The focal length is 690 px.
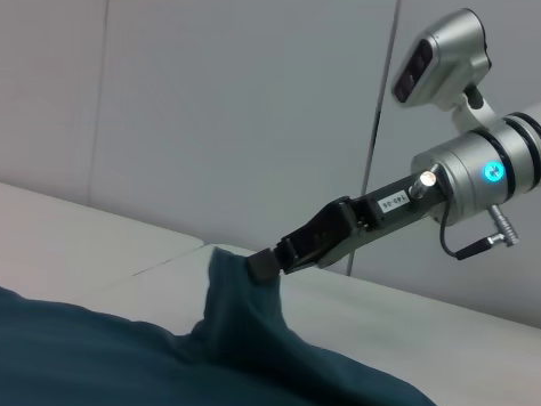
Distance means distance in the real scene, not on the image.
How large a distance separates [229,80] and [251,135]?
75mm

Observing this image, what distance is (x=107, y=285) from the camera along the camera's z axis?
0.71 m

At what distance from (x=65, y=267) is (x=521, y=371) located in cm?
46.6

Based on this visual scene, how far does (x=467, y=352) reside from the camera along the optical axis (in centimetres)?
68.3

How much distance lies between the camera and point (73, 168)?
39.38 inches

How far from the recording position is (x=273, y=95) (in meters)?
0.87

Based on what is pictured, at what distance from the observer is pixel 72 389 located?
497 millimetres

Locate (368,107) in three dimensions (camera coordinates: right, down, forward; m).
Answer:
(0.117, -0.114, 0.828)

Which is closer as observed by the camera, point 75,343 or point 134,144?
point 75,343

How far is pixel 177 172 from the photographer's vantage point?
0.94m

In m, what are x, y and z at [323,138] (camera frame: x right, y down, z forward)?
(0.066, -0.080, 0.856)

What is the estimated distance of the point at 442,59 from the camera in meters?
0.52

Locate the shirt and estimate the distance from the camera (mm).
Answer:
[57,368], 522 mm

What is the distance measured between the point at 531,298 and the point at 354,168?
0.25m

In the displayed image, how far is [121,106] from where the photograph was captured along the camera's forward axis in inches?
37.55

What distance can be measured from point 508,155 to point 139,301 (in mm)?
368

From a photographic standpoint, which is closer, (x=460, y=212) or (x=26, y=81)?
(x=460, y=212)

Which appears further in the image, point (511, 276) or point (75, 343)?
point (511, 276)
